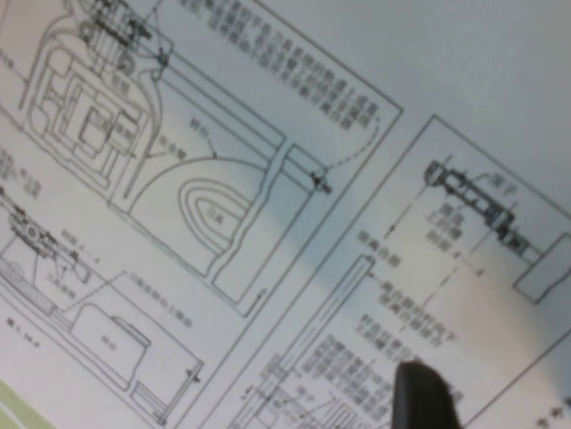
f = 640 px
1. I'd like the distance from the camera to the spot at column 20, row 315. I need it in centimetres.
19.6 centimetres.
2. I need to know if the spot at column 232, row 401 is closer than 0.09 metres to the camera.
No.
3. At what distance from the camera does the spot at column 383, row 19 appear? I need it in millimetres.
130 millimetres.
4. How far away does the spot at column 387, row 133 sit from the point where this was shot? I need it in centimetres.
13.5 centimetres.
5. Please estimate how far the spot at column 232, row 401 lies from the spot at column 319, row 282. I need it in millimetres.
45 millimetres.
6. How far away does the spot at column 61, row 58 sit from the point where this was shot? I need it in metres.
0.165 metres.
